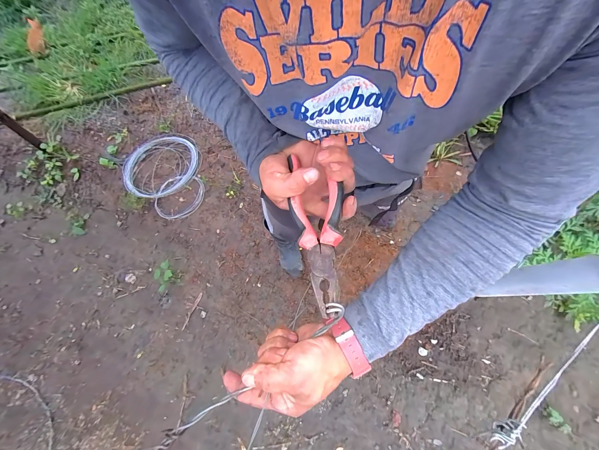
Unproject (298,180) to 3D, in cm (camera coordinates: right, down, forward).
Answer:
(-0.2, -5.0, 28.6)

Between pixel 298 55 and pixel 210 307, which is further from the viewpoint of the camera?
pixel 210 307

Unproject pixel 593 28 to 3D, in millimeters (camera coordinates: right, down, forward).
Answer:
(157, -105, 137)

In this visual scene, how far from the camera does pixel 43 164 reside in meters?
1.791

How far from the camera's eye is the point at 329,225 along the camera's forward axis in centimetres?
26.8

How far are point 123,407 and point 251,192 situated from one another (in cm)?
121.9

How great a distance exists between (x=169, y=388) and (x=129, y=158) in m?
1.467

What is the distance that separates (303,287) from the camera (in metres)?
1.274

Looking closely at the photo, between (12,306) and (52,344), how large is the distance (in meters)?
0.393

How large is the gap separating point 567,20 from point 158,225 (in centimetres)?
176.7

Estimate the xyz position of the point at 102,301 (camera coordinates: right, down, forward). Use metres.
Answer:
(-1.105, 0.430, 1.441)

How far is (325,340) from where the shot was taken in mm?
273

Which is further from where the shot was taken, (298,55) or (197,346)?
(197,346)

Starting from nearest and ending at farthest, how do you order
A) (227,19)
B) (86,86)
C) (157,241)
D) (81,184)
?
(227,19), (157,241), (81,184), (86,86)

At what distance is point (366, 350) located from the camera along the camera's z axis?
266 mm

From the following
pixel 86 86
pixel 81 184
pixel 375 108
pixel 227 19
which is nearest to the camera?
pixel 227 19

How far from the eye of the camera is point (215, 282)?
139.4cm

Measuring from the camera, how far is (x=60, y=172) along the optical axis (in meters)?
1.760

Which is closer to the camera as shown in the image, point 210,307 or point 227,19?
point 227,19

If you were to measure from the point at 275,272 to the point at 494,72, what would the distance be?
1254 millimetres

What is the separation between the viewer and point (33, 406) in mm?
1207

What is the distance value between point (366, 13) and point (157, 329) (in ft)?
5.139

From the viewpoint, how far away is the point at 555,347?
105.3cm
